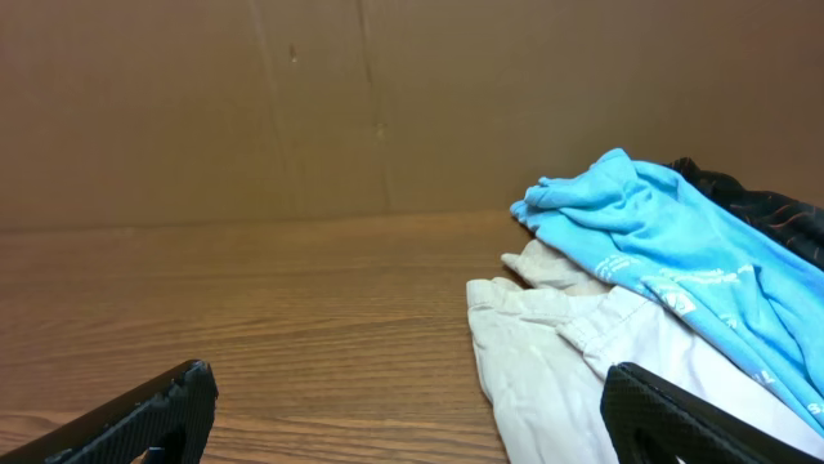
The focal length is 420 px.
From the jaws, how far left or right is the blue fabric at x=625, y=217?
A. 8.4 inches to the right B. 8.4 inches to the left
A

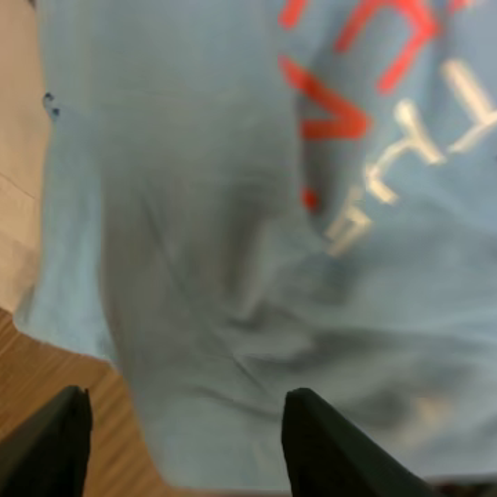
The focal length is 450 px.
From the jaws, how far left or right is the blue fabric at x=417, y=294?
A. 4.6 inches to the left B. 4.6 inches to the right
B

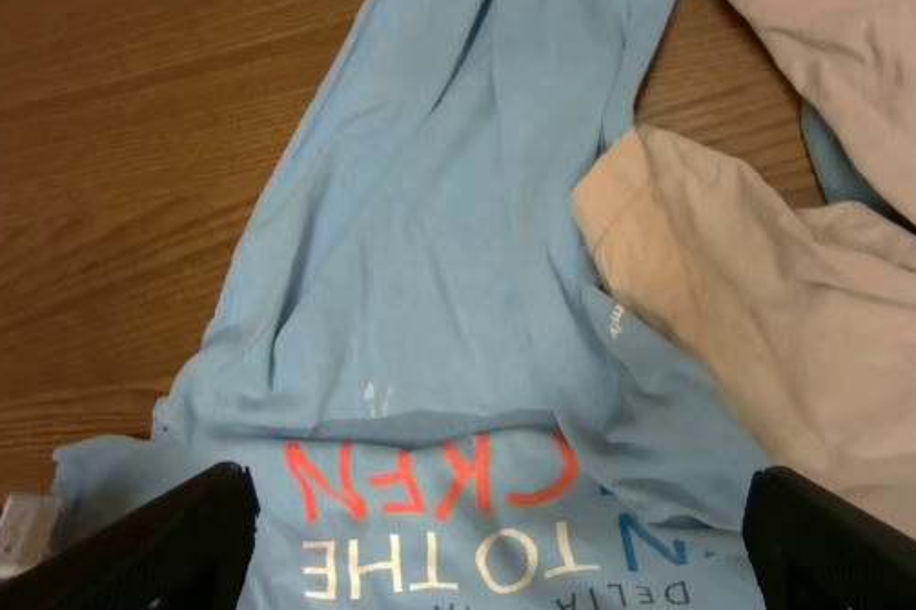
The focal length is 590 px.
From the jaws, how far left or right is the blue fabric at x=417, y=334?
A. 2.1 inches to the right B. 2.1 inches to the left
B

